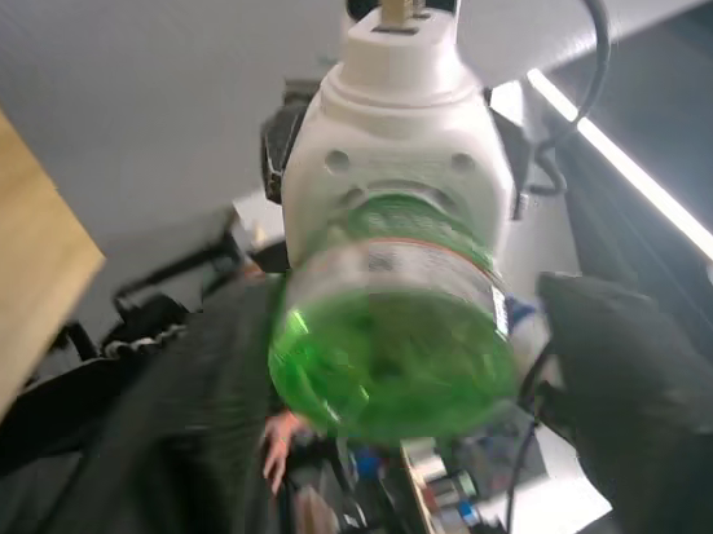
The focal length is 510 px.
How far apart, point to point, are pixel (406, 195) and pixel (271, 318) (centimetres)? Roughly 4.3 centimeters
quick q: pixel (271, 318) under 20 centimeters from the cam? Yep
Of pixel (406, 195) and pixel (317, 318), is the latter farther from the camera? Nope
